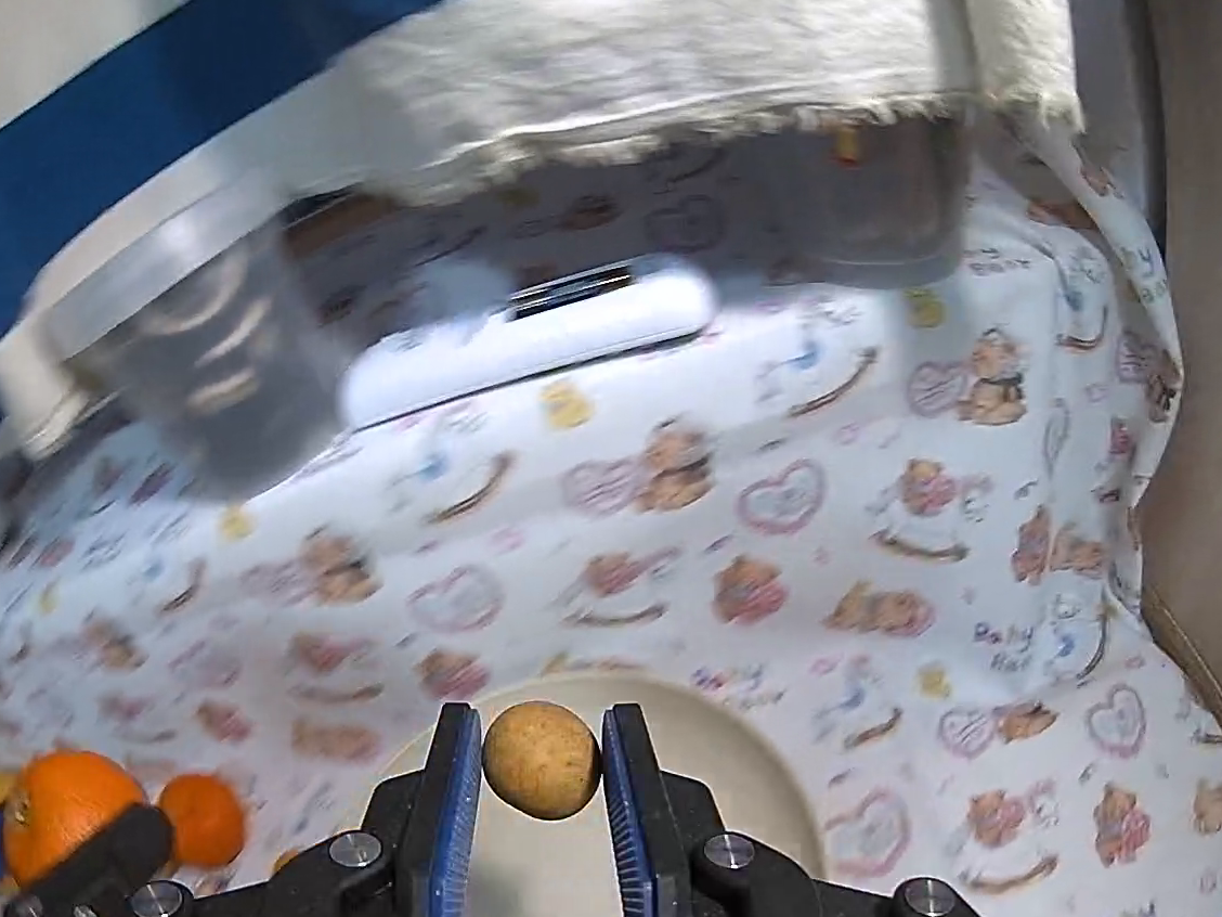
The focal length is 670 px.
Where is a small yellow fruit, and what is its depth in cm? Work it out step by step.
Position in the image: (543, 761)
Edge pixels: (541, 701), (541, 818)
Size in pixels = 818 - 701 = 117 px
Physical size ≈ 2.2 cm
Depth = focal length · physical size / size in pixels = 670 · 2.2 / 117 = 12.6 cm
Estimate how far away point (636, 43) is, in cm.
12.0
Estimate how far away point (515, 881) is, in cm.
23.8
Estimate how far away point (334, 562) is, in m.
0.247
